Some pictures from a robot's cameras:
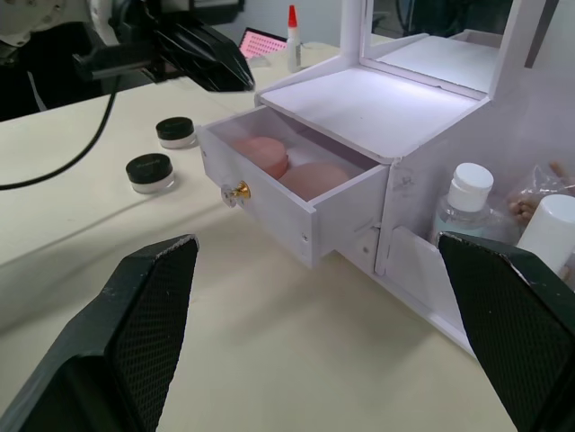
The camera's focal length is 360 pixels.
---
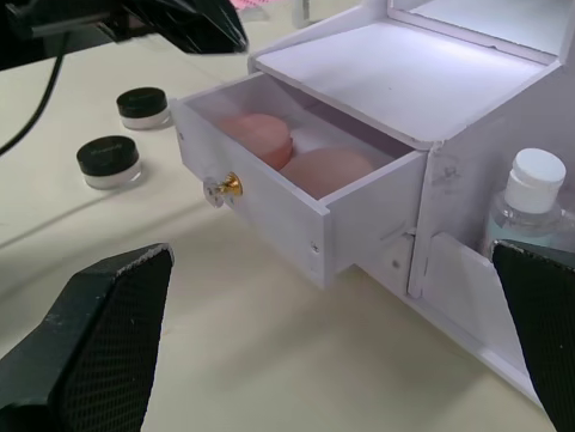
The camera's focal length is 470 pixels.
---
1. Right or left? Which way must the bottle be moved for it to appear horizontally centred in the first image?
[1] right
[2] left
2
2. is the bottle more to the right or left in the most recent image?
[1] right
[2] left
1
